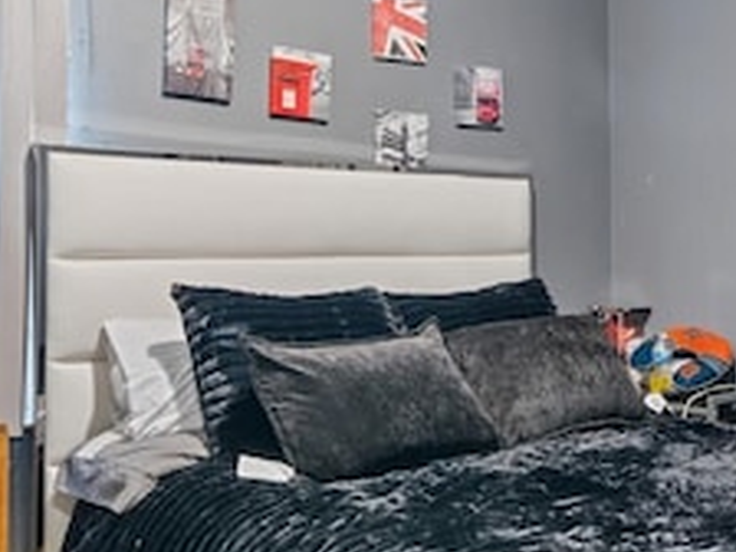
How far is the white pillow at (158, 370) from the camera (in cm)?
251.2
